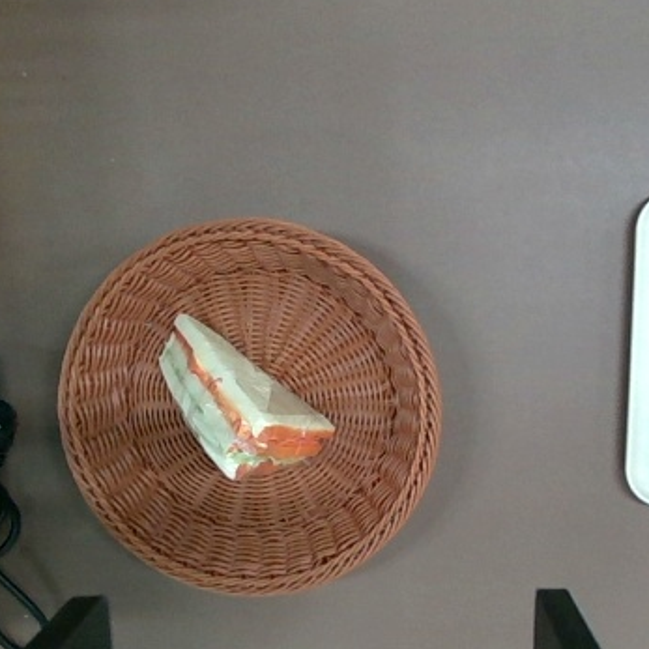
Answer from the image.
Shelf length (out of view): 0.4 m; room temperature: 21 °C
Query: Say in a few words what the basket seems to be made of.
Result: Woven brown wicker
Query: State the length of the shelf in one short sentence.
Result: The shelf is 0.4 m long.
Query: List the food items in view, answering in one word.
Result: Sandwich
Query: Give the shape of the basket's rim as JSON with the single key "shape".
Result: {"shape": "round"}
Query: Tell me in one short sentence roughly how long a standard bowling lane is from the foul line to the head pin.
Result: A standard bowling lane is about 18.3 metres (60 feet) from the foul line to the head pin.
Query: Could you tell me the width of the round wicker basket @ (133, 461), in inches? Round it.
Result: 11
